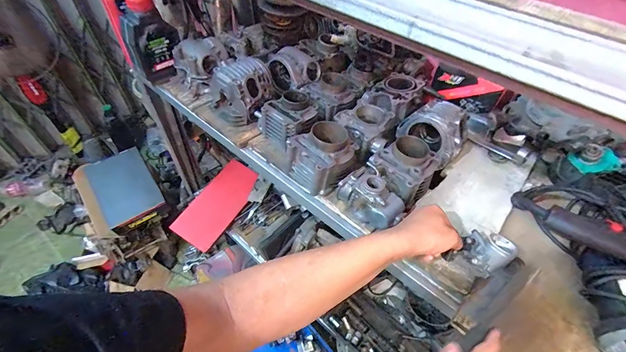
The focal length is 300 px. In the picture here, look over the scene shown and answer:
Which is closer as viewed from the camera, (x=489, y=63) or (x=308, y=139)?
(x=489, y=63)

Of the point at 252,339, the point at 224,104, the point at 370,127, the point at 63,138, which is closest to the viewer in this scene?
the point at 252,339

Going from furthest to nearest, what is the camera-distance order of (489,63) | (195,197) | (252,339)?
(195,197), (252,339), (489,63)

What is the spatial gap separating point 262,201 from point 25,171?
168.3cm

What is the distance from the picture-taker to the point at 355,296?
3.318ft

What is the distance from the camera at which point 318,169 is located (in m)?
0.529

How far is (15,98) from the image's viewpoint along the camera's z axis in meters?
1.634

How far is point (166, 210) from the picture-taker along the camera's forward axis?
1436mm

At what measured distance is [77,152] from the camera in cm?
190.1

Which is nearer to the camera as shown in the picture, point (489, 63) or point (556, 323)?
point (489, 63)

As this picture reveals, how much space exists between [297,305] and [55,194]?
2034 millimetres

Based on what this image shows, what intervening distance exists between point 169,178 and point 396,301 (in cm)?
140.6

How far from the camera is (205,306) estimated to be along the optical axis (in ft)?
1.052

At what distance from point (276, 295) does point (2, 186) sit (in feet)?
7.242

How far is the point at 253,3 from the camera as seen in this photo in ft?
3.591

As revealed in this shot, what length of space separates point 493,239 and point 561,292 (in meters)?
0.146

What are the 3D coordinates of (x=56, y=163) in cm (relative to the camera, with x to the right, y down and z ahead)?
(-153.6, -7.6, 184.4)

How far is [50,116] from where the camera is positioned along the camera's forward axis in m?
1.763

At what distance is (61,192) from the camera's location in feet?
5.979

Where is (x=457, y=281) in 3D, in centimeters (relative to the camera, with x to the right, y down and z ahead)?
(22.9, 16.7, 47.6)

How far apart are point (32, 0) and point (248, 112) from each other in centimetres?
166.4

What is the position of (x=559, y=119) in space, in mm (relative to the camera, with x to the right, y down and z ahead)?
(486, -111, 591)

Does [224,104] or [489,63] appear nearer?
[489,63]
